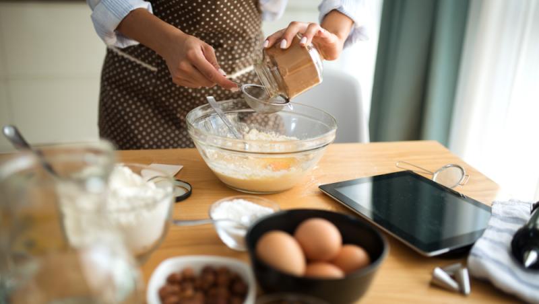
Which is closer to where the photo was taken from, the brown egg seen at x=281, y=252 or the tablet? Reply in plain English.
Looks like the brown egg.
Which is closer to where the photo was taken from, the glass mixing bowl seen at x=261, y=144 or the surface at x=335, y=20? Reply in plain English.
Looks like the glass mixing bowl seen at x=261, y=144.
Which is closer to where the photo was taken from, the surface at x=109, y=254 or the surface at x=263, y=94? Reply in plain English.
Looks like the surface at x=109, y=254.
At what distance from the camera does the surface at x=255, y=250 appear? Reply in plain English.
It's about 0.710 meters away.
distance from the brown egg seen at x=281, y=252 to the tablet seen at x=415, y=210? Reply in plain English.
Roughly 0.274 meters in a straight line.
